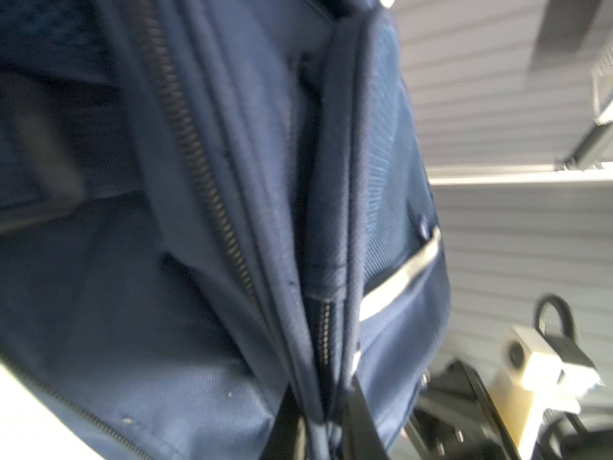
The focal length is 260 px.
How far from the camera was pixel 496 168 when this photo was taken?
732 mm

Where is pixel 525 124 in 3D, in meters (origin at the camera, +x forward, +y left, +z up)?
(0.556, -0.498, 0.223)

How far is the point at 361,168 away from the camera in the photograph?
65 mm

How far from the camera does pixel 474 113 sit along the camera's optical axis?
1.846 feet

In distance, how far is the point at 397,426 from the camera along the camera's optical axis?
0.136m

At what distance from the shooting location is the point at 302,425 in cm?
6.9

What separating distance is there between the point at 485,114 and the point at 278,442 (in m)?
0.706

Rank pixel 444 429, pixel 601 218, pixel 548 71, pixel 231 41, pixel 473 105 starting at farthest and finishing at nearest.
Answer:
1. pixel 601 218
2. pixel 473 105
3. pixel 548 71
4. pixel 444 429
5. pixel 231 41

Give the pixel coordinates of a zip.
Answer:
(326, 334)

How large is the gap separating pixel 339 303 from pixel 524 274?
0.817m

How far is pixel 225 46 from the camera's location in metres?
0.053

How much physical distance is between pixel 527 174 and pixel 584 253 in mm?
229

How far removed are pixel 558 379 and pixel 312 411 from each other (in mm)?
212

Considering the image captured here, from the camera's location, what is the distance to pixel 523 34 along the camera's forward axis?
0.389m

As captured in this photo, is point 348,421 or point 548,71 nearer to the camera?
point 348,421

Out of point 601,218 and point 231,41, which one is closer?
point 231,41

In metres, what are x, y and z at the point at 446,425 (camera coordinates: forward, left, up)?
(0.211, -0.118, -0.153)

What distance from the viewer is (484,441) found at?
0.637 feet
